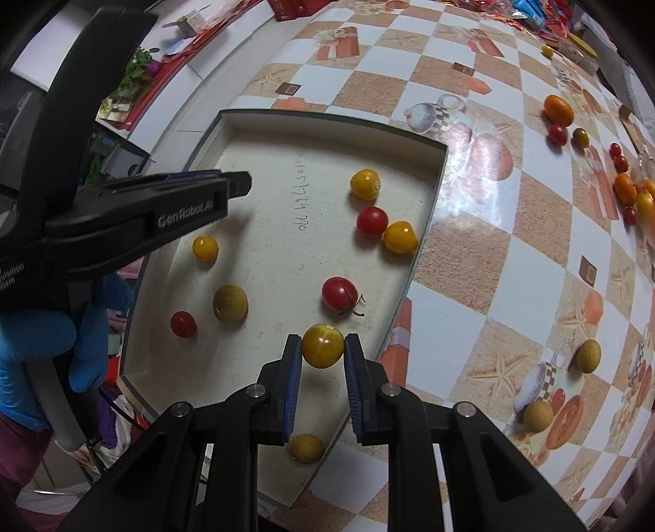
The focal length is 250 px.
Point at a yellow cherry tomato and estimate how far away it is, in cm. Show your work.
Location: (321, 344)
Edge pixels: (311, 365), (333, 327)
Span in the image = sqrt((333 - 311)**2 + (365 - 327)**2) = 44 px
Actual span ~ 2.2 cm
Depth = focal length * actual span / span in the image = 250 * 2.2 / 44 = 12.5 cm
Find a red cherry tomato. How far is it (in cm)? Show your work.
Location: (371, 220)
Edge pixels: (356, 222), (388, 222)
Span in the image = 388 - 356 = 32 px
Actual span ~ 2.1 cm
Depth = focal length * actual span / span in the image = 250 * 2.1 / 32 = 16.4 cm
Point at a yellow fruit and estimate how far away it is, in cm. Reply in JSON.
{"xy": [306, 449], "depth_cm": 14.5}
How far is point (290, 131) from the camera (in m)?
0.196
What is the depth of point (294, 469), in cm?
16.5
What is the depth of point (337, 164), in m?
0.186
